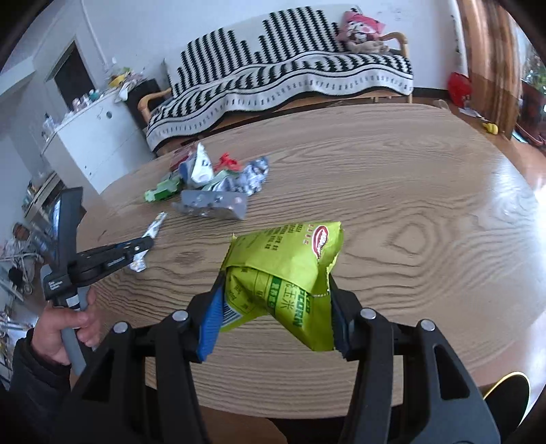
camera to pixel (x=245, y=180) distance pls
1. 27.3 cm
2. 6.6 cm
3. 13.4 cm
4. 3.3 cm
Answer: 1. 27.3 cm
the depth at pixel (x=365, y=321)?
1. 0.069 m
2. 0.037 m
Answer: 1. 0.069 m
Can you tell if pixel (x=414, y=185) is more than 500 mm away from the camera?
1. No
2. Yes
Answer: 1. No
